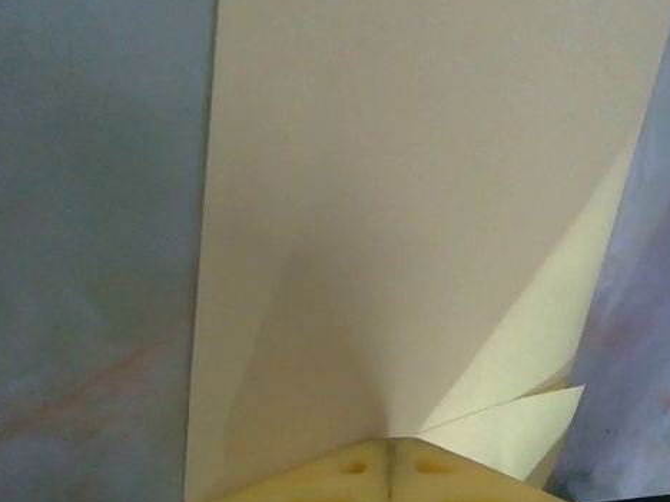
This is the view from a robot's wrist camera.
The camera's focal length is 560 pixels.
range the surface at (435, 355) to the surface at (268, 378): 34 mm
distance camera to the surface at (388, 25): 68 mm
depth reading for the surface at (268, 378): 72 mm
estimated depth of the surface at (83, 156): 51 mm
